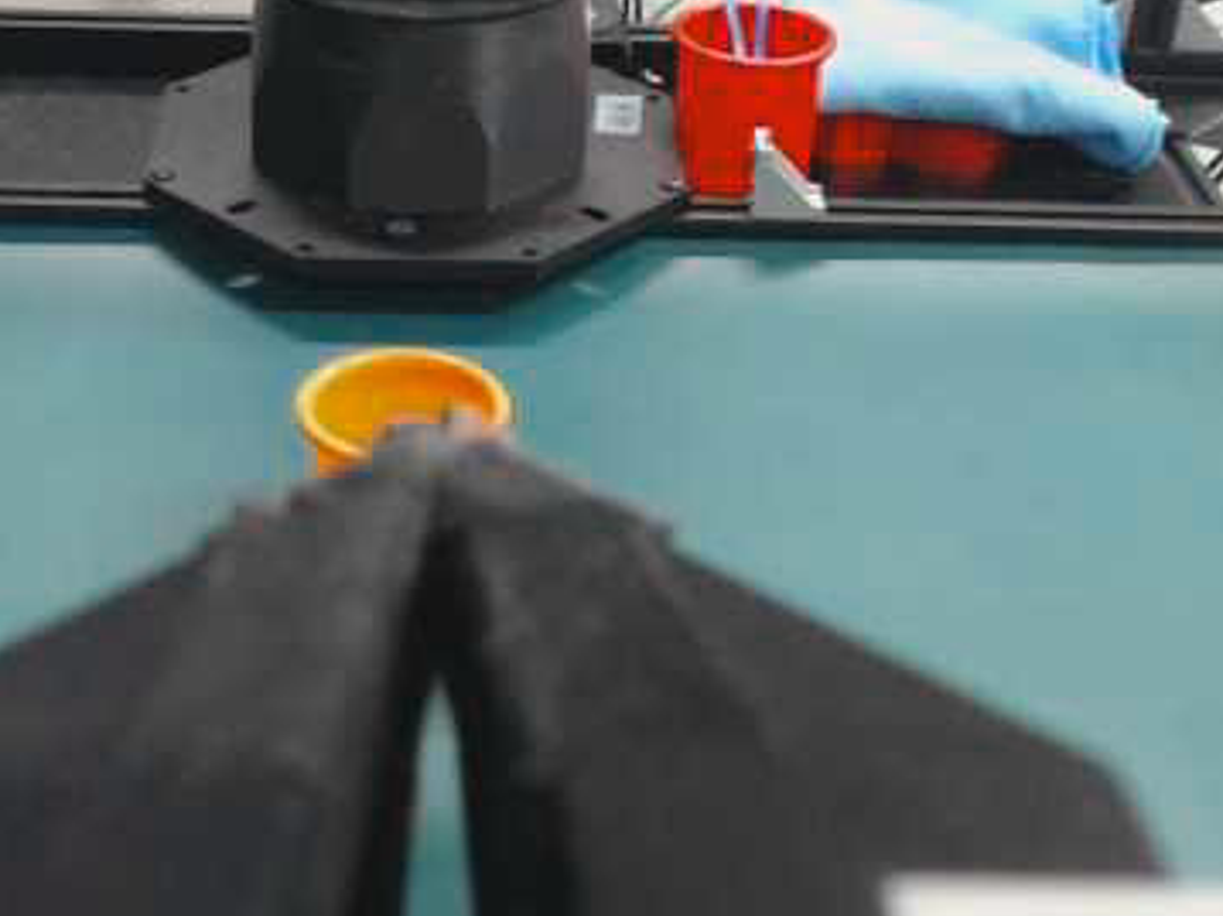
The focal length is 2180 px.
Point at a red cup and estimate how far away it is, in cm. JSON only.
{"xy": [749, 90], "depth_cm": 82.4}
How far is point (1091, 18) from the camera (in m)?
0.942
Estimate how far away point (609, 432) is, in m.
0.724
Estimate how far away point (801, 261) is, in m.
0.830
